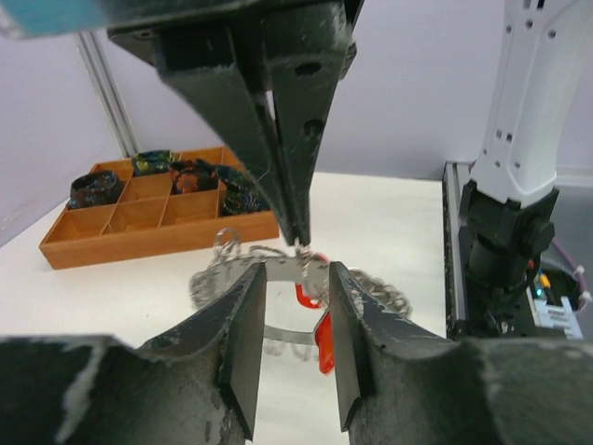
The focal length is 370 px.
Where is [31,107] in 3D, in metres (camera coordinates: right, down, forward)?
(-0.483, -0.209, 0.663)

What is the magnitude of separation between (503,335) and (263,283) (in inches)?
14.30

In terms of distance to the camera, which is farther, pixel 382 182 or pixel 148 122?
pixel 148 122

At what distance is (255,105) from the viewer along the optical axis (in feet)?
0.371

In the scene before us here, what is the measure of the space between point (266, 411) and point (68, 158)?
66.6 cm

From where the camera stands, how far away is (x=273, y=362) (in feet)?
1.311

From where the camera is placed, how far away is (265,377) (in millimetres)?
386

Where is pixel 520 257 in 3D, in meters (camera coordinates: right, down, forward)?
(0.243, 0.037, 0.386)

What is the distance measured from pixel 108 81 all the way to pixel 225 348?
0.894 metres

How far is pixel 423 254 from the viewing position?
1.685 ft

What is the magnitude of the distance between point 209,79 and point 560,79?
30.0 centimetres

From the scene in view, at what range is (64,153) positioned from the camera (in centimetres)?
73.7

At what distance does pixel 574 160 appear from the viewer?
62.5 centimetres

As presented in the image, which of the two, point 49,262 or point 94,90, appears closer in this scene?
point 49,262

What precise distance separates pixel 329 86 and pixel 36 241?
68.3 centimetres

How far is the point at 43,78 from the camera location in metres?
0.679

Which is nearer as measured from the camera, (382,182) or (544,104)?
(544,104)

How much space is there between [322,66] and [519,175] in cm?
30.7

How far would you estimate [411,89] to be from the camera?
648 millimetres

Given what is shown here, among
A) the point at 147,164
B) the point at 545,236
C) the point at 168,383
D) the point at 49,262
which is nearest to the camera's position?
the point at 168,383

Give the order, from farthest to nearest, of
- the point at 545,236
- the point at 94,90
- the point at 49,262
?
the point at 94,90 → the point at 49,262 → the point at 545,236

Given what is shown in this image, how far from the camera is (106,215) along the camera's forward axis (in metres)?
0.591

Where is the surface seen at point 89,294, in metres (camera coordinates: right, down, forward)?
(-0.288, 0.100, 0.506)
